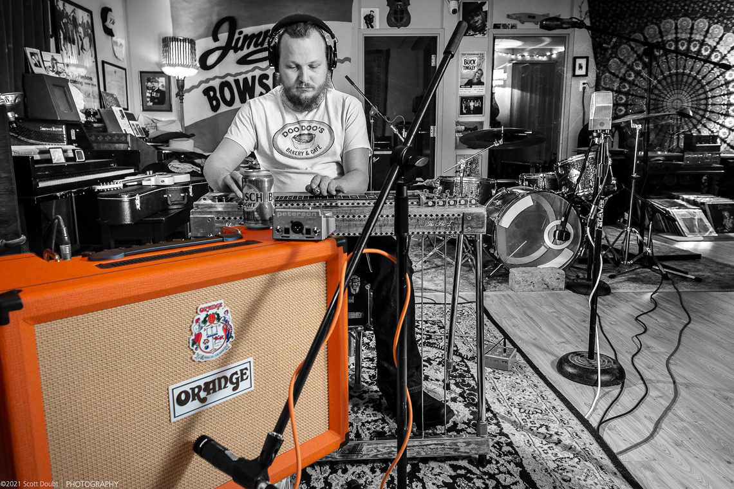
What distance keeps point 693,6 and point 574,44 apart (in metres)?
1.31

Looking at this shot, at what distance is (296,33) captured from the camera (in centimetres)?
159

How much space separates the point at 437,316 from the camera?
2715mm

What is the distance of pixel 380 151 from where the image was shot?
573 cm

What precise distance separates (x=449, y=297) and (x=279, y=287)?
2.32 metres

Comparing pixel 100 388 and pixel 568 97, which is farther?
pixel 568 97

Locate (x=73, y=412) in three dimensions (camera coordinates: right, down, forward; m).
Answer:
(-0.44, 0.25, 0.71)

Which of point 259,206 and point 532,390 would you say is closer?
point 259,206

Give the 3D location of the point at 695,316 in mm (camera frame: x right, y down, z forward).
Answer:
(1844, 406, 2643)

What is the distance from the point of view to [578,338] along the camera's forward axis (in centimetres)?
238

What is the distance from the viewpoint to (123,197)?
2.56 m

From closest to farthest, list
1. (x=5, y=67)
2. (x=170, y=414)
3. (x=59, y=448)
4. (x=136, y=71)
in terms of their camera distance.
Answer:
1. (x=59, y=448)
2. (x=170, y=414)
3. (x=5, y=67)
4. (x=136, y=71)

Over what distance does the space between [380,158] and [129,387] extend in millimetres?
5274

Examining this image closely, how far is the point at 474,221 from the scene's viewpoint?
48.7 inches

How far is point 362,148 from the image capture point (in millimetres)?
1765

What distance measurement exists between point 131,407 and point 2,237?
104cm

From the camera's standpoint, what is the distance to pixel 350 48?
222 inches

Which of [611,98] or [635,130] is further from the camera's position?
[635,130]

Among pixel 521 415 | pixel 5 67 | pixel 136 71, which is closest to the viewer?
pixel 521 415

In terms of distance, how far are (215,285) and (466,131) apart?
17.7 feet

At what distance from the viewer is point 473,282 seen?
3492mm

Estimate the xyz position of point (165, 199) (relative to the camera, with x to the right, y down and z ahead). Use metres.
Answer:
(-1.34, -0.30, 3.12)

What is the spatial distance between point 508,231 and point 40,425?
3.11 m
